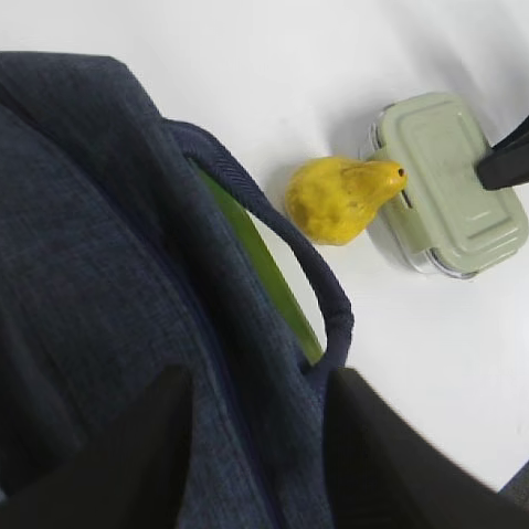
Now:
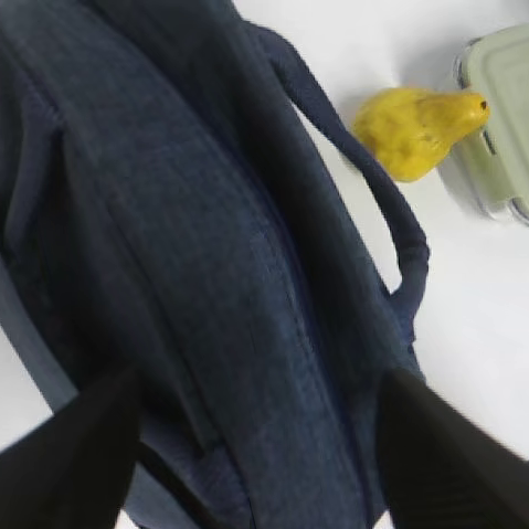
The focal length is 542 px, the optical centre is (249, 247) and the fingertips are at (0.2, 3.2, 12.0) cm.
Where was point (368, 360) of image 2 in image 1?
[290, 439]
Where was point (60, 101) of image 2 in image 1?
out of view
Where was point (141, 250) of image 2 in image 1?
[57, 350]
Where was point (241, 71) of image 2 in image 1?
[157, 165]
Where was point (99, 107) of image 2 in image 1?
[17, 212]
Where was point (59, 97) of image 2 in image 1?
out of view
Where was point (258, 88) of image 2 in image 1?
[175, 181]
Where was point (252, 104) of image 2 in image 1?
[169, 195]
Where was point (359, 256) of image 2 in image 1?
[276, 336]
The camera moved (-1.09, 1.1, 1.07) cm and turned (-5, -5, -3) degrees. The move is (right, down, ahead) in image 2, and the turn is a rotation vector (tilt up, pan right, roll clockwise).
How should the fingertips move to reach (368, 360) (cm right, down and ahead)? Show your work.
In image 1: (290, 439)
Lens distortion: small
Without the rotation = (290, 439) rotated by (5, 5, 3) degrees = (328, 392)
Disparity in x = 328 - 368 = -40 px
Pixels from centre = 328 - 249 = 79 px
Depth = (focal length * move right - pixels from centre * move ahead) / disparity = (542 * (-1.09) - 79 * 1.07) / (-40) = (-590.78 - 84.53) / (-40) = -675.31 / (-40) = 16.9 cm
Right of the camera = (x - centre x) * depth / focal length = (368 - 249) * 16.9 / 542 = 3.7 cm
Down from the camera = (y - centre y) * depth / focal length = (360 - 247) * 16.9 / 542 = 3.5 cm
From the fingertips = (right, down, depth) - fingertips = (3.7, 3.5, 16.9) - (0.2, 3.2, 12.0) = (3.5, 0.3, 4.9) cm
Would the fingertips close on that exact spot? no
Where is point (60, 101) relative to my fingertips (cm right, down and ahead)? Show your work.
In image 1: out of view, so can't triangulate
Estimated depth ≈ 14.2 cm
Right of the camera = (x - centre x) * depth / focal length = (60 - 249) * 14.2 / 542 = -5.0 cm
Down from the camera = (y - centre y) * depth / focal length = (101 - 247) * 14.2 / 542 = -3.8 cm
From the fingertips = (right, down, depth) - fingertips = (-5.0, -3.8, 14.2) - (0.2, 3.2, 12.0) = (-5.2, -7.0, 2.2) cm
Would the fingertips close on that exact spot? no
